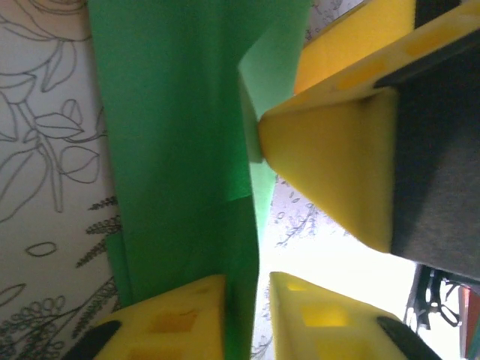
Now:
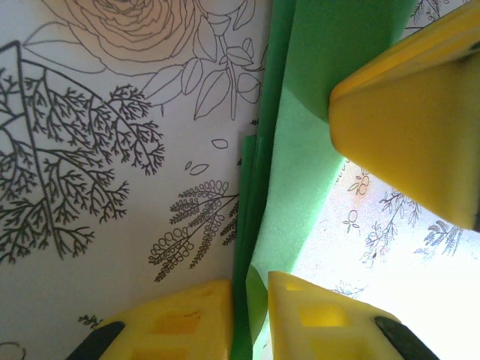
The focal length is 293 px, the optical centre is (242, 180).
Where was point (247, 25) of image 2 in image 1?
[67, 83]
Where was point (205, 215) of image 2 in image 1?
[28, 354]
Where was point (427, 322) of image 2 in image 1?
hidden
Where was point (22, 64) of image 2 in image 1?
out of view
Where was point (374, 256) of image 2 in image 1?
hidden
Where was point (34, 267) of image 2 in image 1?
out of view
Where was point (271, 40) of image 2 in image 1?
[104, 100]
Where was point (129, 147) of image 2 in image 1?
out of view
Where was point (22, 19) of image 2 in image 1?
out of view
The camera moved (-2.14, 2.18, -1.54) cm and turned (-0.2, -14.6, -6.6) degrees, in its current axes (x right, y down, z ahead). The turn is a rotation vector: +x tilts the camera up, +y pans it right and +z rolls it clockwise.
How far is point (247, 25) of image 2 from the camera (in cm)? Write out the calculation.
In image 1: (67, 83)
Lens distortion: small
Without the rotation = (67, 83) rotated by (0.2, 14.6, 6.6) degrees = (167, 78)
Shift in x = 167 - 247 = -80 px
Pixels from centre = 167 - 242 = -75 px
Depth = (focal length * move right - pixels from centre * move ahead) / shift = (293 * (-2.14) - (-75) * (-1.54)) / (-80) = (-627.02 - 115.5) / (-80) = -742.52 / (-80) = 9.3 cm
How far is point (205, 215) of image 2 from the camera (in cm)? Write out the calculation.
In image 1: (28, 354)
Lens distortion: small
Without the rotation = (28, 354) rotated by (0.2, 14.6, 6.6) degrees = (111, 311)
Shift in y = 311 - 215 = 96 px
Pixels from centre = 311 - 180 = 131 px
Depth = (focal length * move down - pixels from centre * move ahead) / shift = (293 * 2.18 - 131 * (-1.54)) / 96 = (638.74 - (-201.74)) / 96 = 840.48 / 96 = 8.8 cm
